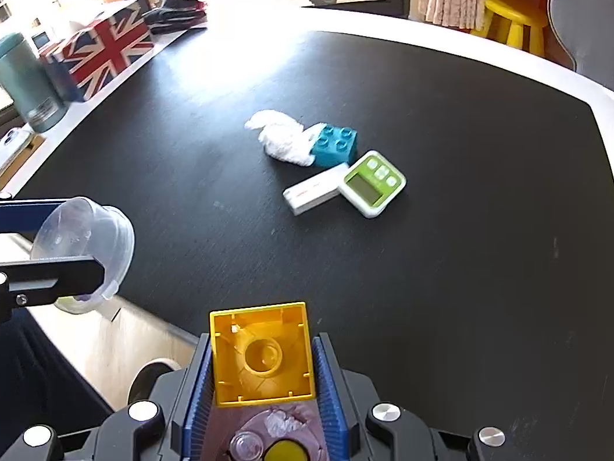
Q1. Determine whether the green timer is narrower than 80 millimeters. Format: JSON
A1. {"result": true}

Q2. Need depth of the green timer from the camera. I need it in millimetres. Format: JSON
A2. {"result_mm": 257}

